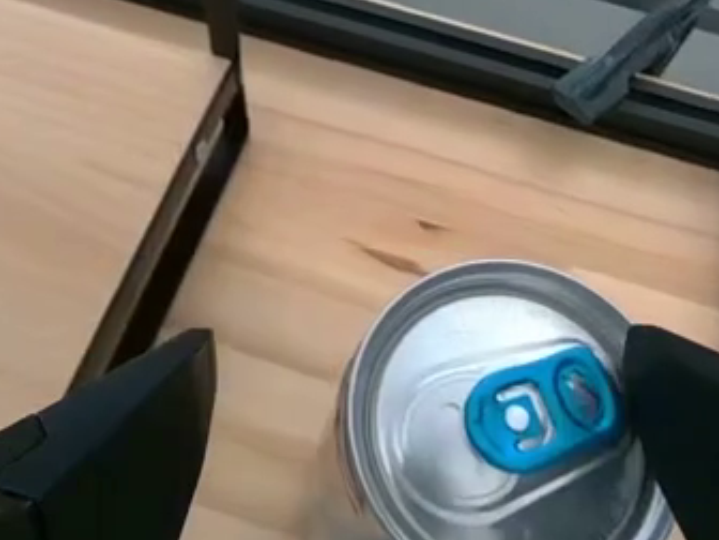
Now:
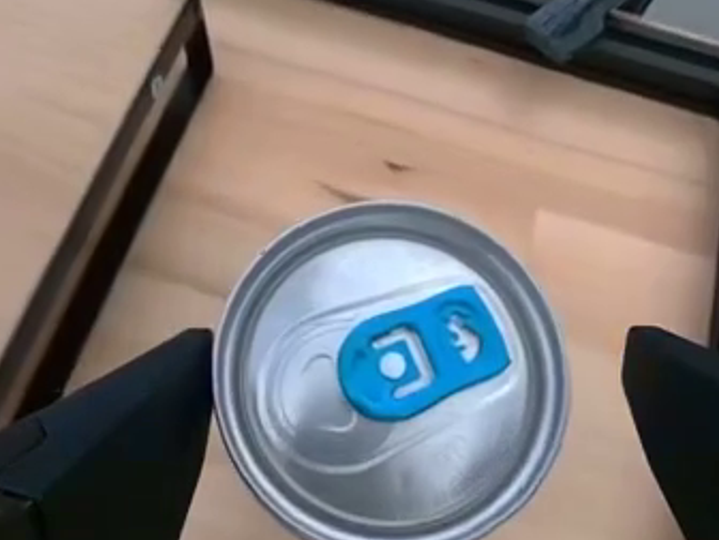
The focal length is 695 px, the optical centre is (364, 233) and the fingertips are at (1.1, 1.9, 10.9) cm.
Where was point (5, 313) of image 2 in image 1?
[60, 375]
